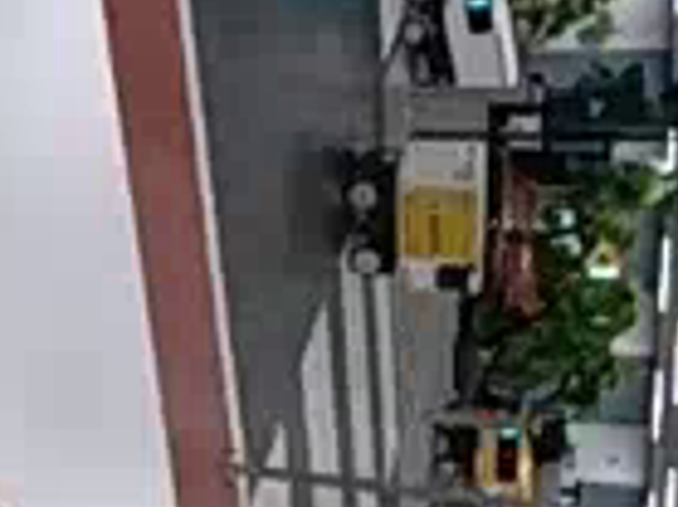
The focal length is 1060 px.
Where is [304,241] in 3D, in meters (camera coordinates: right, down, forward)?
(-0.168, -0.059, 4.780)

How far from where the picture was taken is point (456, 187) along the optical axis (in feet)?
17.965

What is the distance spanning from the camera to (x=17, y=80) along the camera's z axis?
38.1 centimetres

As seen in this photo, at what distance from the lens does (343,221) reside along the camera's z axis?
223.96 inches

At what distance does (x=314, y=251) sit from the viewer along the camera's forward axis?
4.998 m

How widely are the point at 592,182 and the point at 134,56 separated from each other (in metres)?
11.919

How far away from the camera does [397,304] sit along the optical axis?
732.9cm

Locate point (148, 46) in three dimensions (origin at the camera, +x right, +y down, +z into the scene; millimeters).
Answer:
(-521, -569, 2834)

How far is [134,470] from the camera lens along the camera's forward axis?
0.512m

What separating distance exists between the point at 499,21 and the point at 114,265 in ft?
23.577

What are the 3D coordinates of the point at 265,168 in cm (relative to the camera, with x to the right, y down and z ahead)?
(-29.4, -33.4, 413.7)

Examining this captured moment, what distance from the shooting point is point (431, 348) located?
9.252 m

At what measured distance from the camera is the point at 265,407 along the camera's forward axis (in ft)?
13.803

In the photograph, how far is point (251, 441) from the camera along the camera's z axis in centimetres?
401.8

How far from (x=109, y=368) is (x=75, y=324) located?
0.043 m
